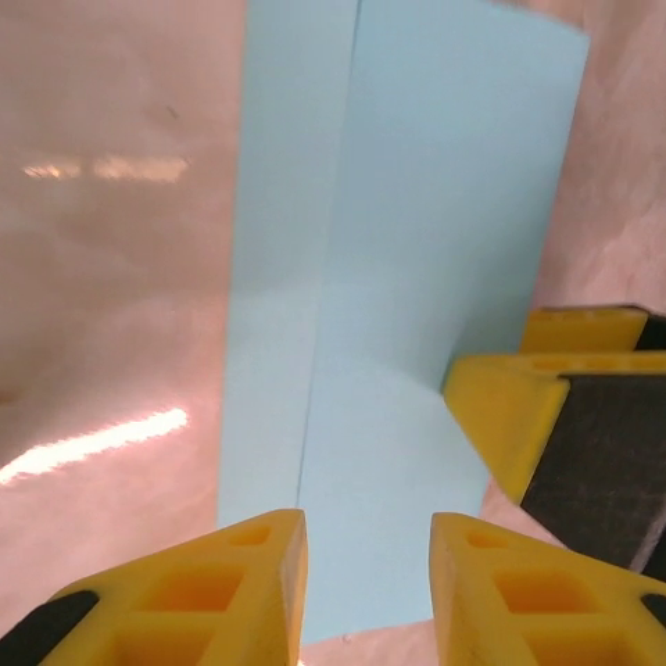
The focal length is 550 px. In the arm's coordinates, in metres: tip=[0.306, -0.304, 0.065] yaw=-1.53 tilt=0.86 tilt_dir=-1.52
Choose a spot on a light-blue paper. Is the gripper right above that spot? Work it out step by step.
Light-blue paper: pixel (407, 124)
Going straight down, the gripper lands at: (204, 426)
Gap right in the picture: about 0.060 m
Gap up in the picture: about 0.061 m
Picture right, in the arm's axes = (cos(yaw), sin(yaw)) = (cos(-1.53), sin(-1.53)) = (0.041, -0.999)
Picture up, in the arm's axes = (-sin(yaw), cos(yaw)) = (0.999, 0.041)
Move = gap right * picture right + gap up * picture up = 0.060 * (0.041, -0.999) + 0.061 * (0.999, 0.041) = (0.063, -0.057) m
Goal = tip + move = (0.306, -0.304) + (0.063, -0.057) = (0.369, -0.361) m
Distance to move = sqrt(0.063^2 + (-0.057)^2) = 0.085 m
Lined up (within 0.02 m)? 0.085 >= 0.02, so no
